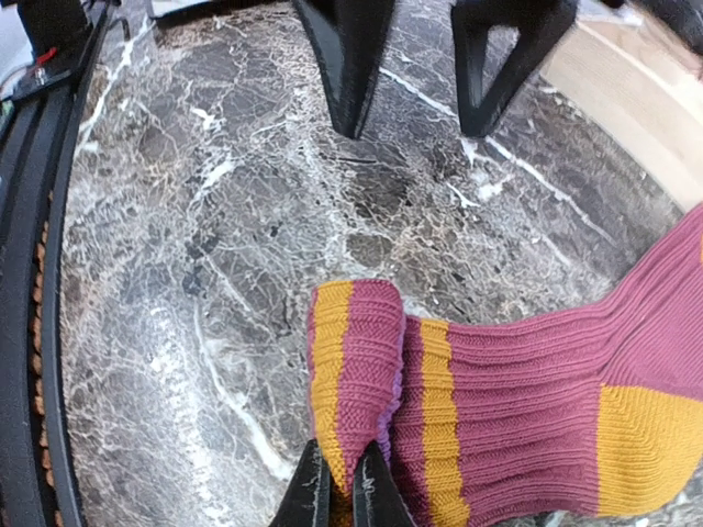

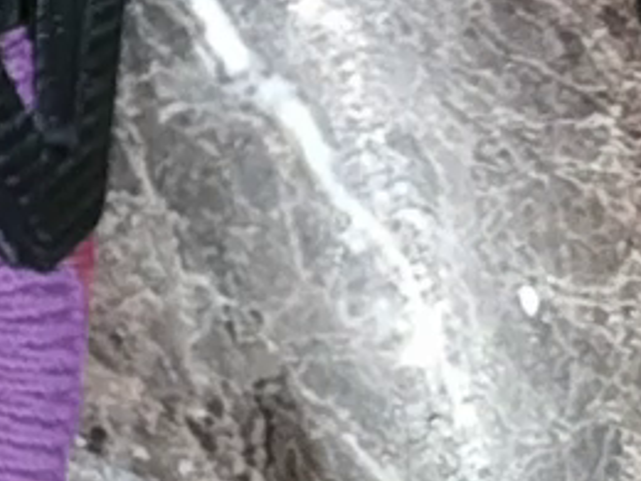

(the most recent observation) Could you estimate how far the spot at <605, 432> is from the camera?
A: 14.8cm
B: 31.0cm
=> A
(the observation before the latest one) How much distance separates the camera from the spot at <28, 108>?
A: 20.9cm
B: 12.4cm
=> A
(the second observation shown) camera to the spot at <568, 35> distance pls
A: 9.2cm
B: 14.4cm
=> B
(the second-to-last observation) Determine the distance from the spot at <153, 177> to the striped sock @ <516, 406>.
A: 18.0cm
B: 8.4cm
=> A
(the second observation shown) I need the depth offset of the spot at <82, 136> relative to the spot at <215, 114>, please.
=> -2.5cm
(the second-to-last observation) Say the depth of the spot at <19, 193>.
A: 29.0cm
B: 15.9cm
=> B
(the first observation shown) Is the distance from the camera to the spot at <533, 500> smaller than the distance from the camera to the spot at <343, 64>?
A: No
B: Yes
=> B
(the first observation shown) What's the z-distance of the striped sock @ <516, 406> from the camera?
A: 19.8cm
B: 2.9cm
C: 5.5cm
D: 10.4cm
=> D
